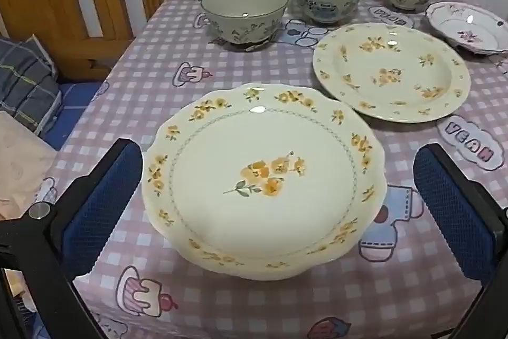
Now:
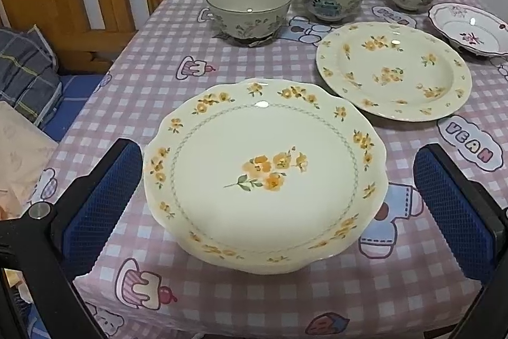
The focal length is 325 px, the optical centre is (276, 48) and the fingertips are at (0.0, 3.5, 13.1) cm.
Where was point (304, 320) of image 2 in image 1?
[305, 325]
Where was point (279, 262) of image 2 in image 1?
[278, 267]
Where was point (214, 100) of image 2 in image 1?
[211, 106]
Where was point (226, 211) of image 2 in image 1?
[225, 217]
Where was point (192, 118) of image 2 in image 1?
[189, 125]
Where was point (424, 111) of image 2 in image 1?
[423, 112]
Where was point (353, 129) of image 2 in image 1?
[351, 132]
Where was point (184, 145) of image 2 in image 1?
[182, 152]
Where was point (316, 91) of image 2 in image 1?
[313, 95]
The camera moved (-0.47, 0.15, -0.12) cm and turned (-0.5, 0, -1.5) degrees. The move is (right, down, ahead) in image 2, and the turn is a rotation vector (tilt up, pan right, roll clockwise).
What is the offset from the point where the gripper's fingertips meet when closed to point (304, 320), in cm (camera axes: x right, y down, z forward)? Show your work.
Same point in image 1: (305, 325)
Lens distortion: too large to triangulate
Depth by eye ≈ 17.2 cm
Right of the camera ≈ 2.0 cm
Down from the camera ≈ 19.5 cm
Offset = (right, down, depth) − fingertips = (2.0, 19.5, 17.2) − (0.0, 3.5, 13.1) = (2.0, 16.0, 4.1) cm
Between the fingers? no
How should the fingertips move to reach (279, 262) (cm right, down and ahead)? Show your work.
Same point in image 1: (278, 267)
Lens distortion: too large to triangulate
Depth by eye ≈ 18.9 cm
Right of the camera ≈ 0.2 cm
Down from the camera ≈ 14.7 cm
Offset = (right, down, depth) − fingertips = (0.2, 14.7, 18.9) − (0.0, 3.5, 13.1) = (0.2, 11.2, 5.8) cm
Between the fingers? no
